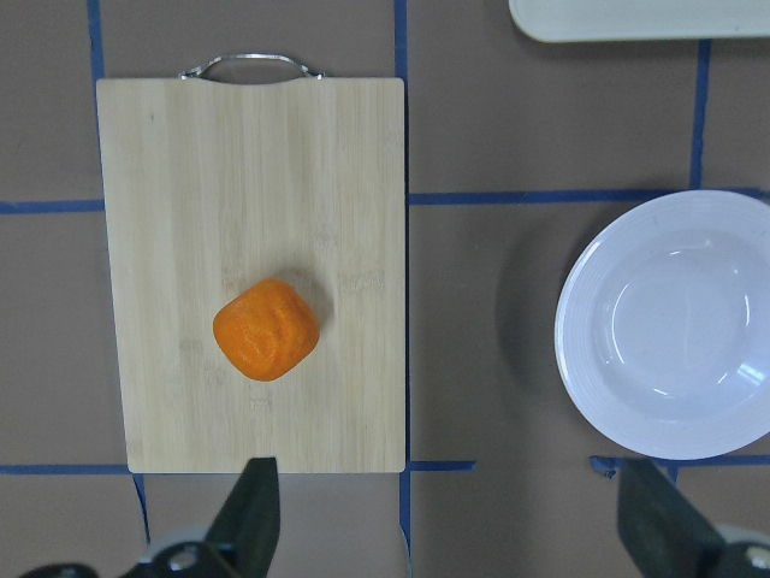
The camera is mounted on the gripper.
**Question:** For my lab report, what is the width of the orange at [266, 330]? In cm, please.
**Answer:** Approx. 6.8 centimetres

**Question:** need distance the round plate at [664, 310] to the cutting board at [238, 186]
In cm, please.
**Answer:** Approx. 33.9 centimetres

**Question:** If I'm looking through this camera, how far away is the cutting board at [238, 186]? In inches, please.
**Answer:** Approx. 16.2 inches

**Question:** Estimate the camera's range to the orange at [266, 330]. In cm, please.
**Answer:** Approx. 38.0 centimetres

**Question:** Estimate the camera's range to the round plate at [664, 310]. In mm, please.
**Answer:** Approx. 433 millimetres

